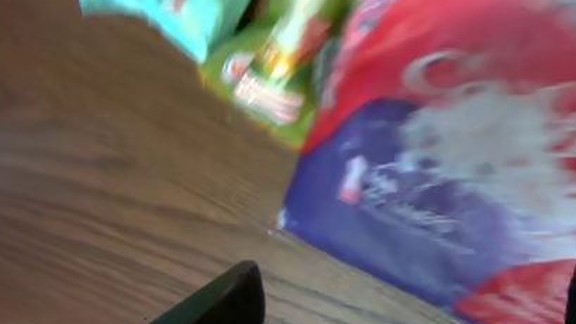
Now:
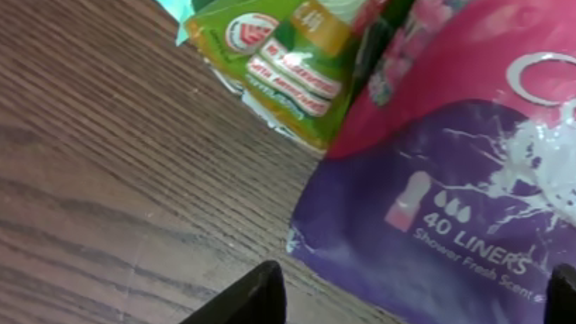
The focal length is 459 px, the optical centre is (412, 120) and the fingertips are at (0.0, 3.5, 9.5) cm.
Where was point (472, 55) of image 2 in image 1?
[381, 62]
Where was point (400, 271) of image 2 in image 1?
[357, 235]
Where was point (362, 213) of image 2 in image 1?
[325, 192]
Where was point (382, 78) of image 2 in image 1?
[329, 88]
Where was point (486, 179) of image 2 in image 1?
[401, 157]
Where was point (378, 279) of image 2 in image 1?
[343, 242]
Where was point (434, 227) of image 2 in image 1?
[375, 198]
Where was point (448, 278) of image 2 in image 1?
[392, 238]
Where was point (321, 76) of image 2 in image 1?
[288, 92]
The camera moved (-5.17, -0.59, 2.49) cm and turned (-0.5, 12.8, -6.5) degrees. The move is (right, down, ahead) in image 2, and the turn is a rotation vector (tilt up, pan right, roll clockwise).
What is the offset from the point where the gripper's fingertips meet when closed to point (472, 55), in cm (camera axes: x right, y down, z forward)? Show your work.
Match in image 1: (381, 62)
Lens distortion: small
Corrected for the turn = (381, 62) rotated by (0.5, -12.8, 6.5) degrees = (282, 46)
Disparity in x = 282 − 472 = -190 px
Pixels from centre = 282 − 412 = -130 px
Depth = (focal length × move right − pixels from centre × move ahead) / disparity = (459 × (-5.17) − (-130) × 2.49) / (-190) = (-2373.03 − (-323.7)) / (-190) = -2049.33 / (-190) = 10.8 cm
Right of the camera = (x − centre x) × depth / focal length = (472 − 412) × 10.8 / 459 = 1.4 cm
Down from the camera = (y − centre y) × depth / focal length = (55 − 120) × 10.8 / 459 = -1.5 cm
Offset = (right, down, depth) − fingertips = (1.4, -1.5, 10.8) − (0.0, 3.5, 9.5) = (1.4, -5.0, 1.3) cm
Between the fingers? no
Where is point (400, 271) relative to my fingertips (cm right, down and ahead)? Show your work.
Match in image 1: (357, 235)
Lens distortion: small
Corrected for the turn = (357, 235) rotated by (0.5, -12.8, 6.5) degrees = (235, 224)
Disparity in x = 235 − 400 = -165 px
Pixels from centre = 235 − 412 = -177 px
Depth = (focal length × move right − pixels from centre × move ahead) / disparity = (459 × (-5.17) − (-177) × 2.49) / (-165) = (-2373.03 − (-440.73)) / (-165) = -1932.3 / (-165) = 11.7 cm
Right of the camera = (x − centre x) × depth / focal length = (400 − 412) × 11.7 / 459 = -0.3 cm
Down from the camera = (y − centre y) × depth / focal length = (271 − 120) × 11.7 / 459 = 3.8 cm
Offset = (right, down, depth) − fingertips = (-0.3, 3.8, 11.7) − (0.0, 3.5, 9.5) = (-0.3, 0.3, 2.2) cm
Between the fingers? no
